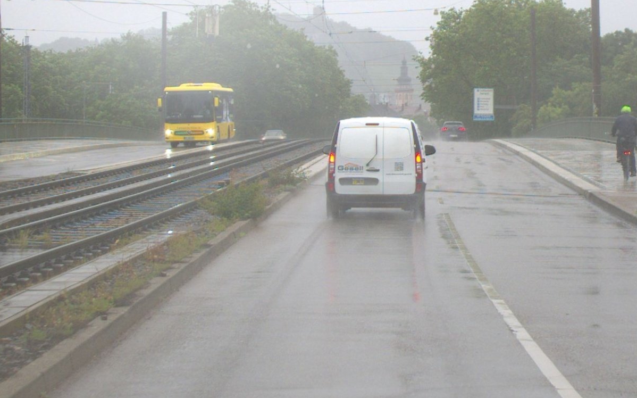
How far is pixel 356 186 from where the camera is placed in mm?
30967

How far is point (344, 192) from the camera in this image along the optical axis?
102ft

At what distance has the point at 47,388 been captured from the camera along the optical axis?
10533mm

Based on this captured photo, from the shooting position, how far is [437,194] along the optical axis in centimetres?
3082

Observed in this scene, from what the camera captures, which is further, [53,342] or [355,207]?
[355,207]

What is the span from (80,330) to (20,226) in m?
15.0

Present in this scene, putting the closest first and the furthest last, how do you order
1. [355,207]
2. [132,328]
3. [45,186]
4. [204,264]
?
[132,328]
[204,264]
[355,207]
[45,186]

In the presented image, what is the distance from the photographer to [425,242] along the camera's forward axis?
31151mm

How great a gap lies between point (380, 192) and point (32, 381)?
20.7 metres

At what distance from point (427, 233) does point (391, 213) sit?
77 cm

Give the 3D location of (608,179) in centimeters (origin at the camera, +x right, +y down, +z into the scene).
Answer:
(686, -46, 4295)

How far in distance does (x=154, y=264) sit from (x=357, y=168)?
12.9 metres

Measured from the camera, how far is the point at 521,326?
47.8ft

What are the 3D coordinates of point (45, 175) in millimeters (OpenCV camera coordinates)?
(-6891, -601, 46212)

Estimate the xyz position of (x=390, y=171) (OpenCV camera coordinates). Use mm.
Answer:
(1224, -465, 30932)

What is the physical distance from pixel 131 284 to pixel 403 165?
14994 mm

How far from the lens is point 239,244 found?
23.9 m

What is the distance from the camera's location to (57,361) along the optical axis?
37.5ft

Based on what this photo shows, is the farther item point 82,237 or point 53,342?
point 82,237

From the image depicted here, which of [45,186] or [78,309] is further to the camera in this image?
[45,186]

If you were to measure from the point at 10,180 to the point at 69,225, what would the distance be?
1573 centimetres

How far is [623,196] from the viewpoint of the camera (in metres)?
36.2

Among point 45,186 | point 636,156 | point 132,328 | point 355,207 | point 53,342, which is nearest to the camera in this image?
point 53,342
